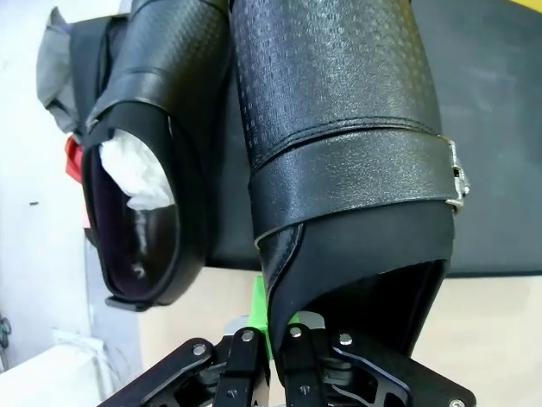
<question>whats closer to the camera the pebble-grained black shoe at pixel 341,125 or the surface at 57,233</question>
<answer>I'd say the pebble-grained black shoe at pixel 341,125.</answer>
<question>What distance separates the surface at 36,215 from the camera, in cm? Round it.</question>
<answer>Roughly 141 centimetres from the viewpoint.</answer>
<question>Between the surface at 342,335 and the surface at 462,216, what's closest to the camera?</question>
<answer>The surface at 342,335 is closer.</answer>
